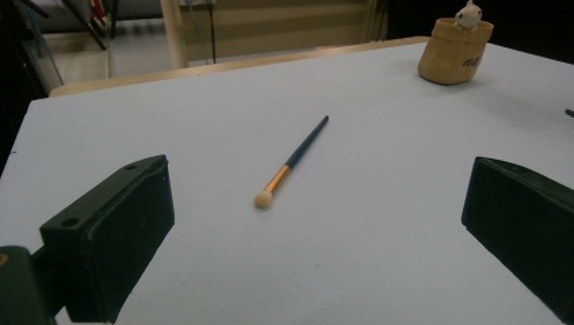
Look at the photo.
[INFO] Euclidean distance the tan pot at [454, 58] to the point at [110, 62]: 111.3 inches.
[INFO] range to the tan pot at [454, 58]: 15.7 inches.
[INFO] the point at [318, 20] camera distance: 69.4 inches.
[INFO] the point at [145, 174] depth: 3.1 inches.
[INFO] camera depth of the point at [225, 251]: 7.4 inches.
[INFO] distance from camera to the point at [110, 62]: 98.6 inches.
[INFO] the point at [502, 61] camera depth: 20.4 inches.
